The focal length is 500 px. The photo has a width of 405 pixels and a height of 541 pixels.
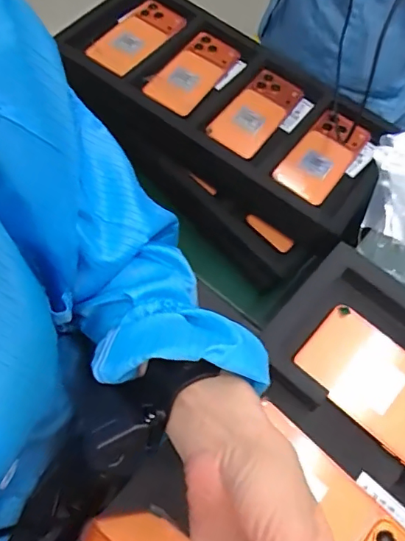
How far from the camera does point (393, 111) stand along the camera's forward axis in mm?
843

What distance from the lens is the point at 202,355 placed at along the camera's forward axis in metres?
0.283

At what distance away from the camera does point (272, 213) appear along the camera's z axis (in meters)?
0.668

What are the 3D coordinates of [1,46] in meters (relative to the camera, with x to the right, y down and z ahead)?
(-0.090, -0.101, 0.224)

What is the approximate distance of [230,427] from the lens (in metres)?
0.269

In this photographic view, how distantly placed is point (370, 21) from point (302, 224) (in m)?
0.355

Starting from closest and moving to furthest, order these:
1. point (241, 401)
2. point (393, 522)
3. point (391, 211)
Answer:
1. point (241, 401)
2. point (393, 522)
3. point (391, 211)

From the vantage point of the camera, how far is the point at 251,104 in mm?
704

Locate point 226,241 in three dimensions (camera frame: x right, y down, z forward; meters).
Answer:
(0.033, -0.040, 0.693)

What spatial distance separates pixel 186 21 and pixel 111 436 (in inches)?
25.55

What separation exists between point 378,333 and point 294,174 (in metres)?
0.300

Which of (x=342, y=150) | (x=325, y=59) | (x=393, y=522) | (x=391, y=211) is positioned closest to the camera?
(x=393, y=522)

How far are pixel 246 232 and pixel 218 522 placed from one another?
0.463 m

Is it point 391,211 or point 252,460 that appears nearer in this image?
point 252,460

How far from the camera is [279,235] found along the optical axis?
687 millimetres

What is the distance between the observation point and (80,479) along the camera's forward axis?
1.352 ft

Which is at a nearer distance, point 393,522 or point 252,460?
point 252,460

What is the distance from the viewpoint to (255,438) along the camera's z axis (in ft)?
0.860

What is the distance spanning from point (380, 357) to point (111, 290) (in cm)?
22.6

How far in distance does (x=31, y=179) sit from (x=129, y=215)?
0.306 ft

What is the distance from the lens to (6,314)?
0.253m

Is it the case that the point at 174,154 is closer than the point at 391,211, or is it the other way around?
the point at 391,211

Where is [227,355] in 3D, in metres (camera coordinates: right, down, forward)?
(0.014, 0.048, 0.286)
